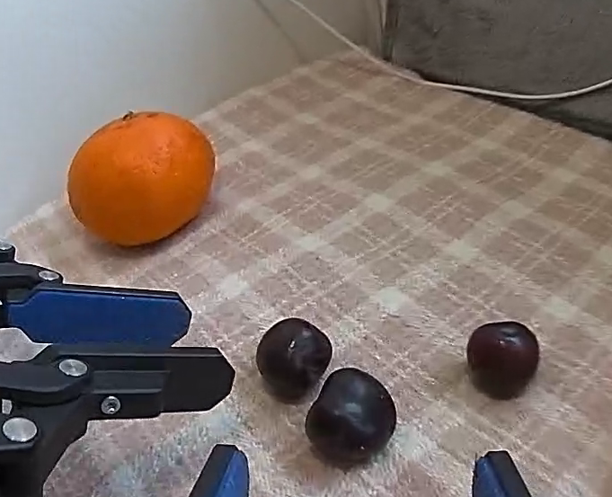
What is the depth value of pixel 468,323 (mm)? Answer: 191
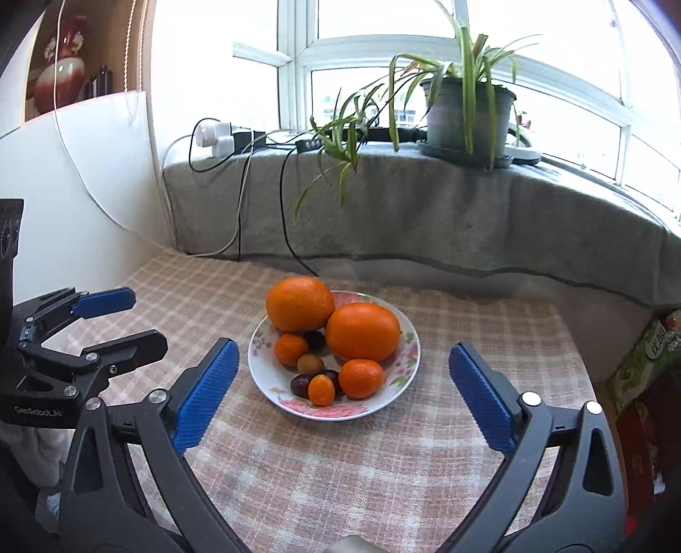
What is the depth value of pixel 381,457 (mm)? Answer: 181
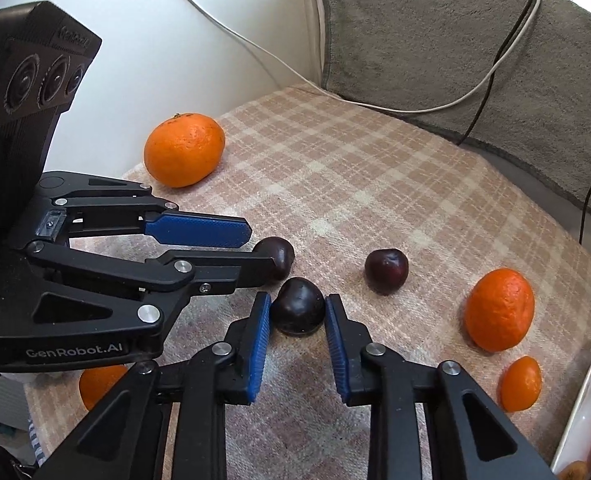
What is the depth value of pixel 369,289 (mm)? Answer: 132
